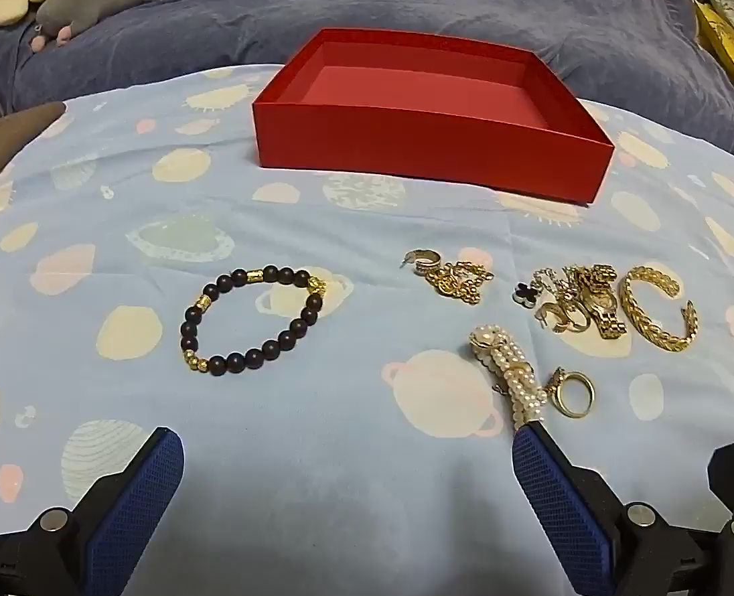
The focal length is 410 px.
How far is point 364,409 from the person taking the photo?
157mm

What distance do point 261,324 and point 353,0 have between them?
894mm

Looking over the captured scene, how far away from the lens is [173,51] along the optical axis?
72.7 cm

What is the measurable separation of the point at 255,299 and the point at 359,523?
0.367 ft

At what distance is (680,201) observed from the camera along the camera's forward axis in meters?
0.29

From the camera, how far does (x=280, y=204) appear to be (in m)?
0.24

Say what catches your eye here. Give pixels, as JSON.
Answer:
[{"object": "dark bead bracelet", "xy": [252, 321]}, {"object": "gold cuff bangle", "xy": [658, 308]}, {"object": "gold ring", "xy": [576, 394]}, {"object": "pearl bracelet", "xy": [513, 375]}]

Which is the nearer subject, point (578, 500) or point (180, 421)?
point (578, 500)

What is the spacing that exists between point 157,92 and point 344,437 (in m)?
0.43

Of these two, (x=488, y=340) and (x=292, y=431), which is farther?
(x=488, y=340)

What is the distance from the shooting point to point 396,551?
4.74 inches

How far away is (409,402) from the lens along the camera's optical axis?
16.0 cm

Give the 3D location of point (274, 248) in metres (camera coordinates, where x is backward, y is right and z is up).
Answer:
(-0.215, -0.049, 0.026)

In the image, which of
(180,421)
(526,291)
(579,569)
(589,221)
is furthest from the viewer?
(589,221)

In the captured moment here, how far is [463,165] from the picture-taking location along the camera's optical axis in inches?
10.04

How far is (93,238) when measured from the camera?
21.7 centimetres

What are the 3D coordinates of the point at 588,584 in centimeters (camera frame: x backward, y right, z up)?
(-5.9, 4.5, -5.6)
